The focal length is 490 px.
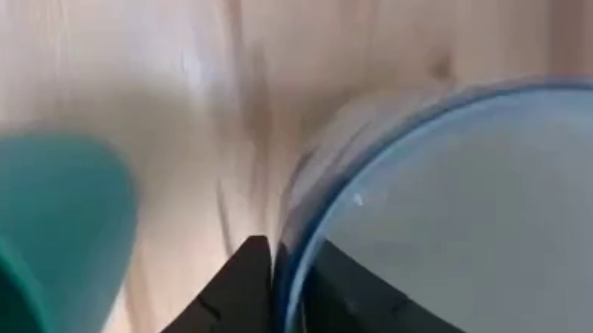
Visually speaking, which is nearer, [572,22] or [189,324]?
[189,324]

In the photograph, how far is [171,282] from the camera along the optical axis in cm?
19.3

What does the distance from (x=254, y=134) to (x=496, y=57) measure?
8.8 cm

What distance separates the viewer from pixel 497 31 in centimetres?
17.5

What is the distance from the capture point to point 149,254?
190 mm

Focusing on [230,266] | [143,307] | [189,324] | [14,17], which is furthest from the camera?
[143,307]

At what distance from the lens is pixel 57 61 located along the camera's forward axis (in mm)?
171

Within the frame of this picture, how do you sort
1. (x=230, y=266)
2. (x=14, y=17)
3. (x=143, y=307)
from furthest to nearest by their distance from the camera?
(x=143, y=307)
(x=14, y=17)
(x=230, y=266)

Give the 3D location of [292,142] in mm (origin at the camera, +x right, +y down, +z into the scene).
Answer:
(-2, -9, 182)

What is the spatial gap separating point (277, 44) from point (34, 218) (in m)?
0.104

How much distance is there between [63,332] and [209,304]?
1.39 inches

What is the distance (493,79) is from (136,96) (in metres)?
0.126

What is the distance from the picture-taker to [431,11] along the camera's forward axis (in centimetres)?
17.2

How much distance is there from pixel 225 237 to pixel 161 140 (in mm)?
44

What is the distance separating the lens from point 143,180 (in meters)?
0.183

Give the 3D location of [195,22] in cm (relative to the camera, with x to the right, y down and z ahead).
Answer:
(-3.5, -5.0, 17.0)

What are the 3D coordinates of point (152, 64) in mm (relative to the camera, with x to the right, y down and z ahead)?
(-51, -36, 173)

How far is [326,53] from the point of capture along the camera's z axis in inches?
6.87

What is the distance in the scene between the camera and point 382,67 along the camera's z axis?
0.176 metres

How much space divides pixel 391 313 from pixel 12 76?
163 millimetres

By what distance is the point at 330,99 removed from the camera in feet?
0.585

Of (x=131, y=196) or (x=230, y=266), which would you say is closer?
(x=230, y=266)
